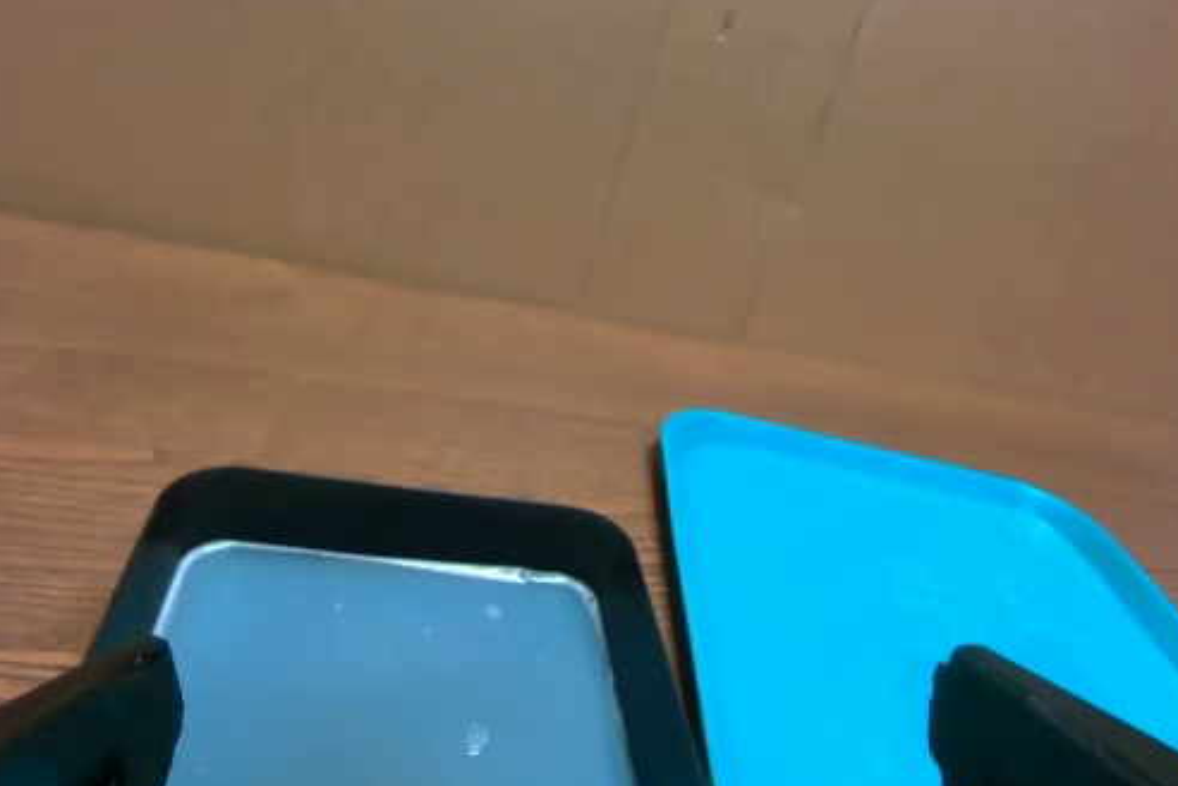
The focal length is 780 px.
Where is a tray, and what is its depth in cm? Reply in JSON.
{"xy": [398, 626], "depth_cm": 30.6}
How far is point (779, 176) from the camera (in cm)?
60.7
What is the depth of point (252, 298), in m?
0.522
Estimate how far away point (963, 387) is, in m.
0.714
